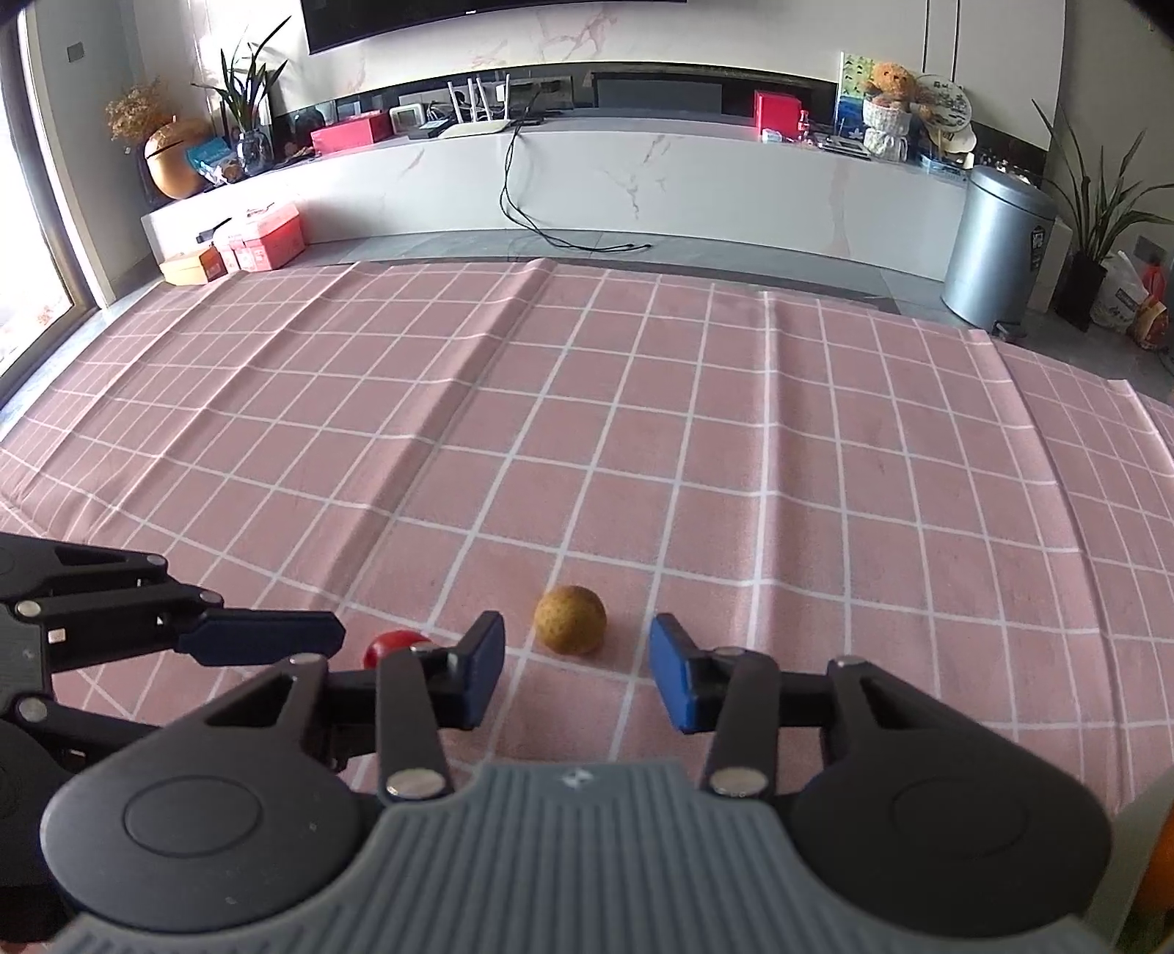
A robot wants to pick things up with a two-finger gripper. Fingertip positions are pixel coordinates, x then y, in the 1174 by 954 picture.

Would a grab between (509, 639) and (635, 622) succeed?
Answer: Yes

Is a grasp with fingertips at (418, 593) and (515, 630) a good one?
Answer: No

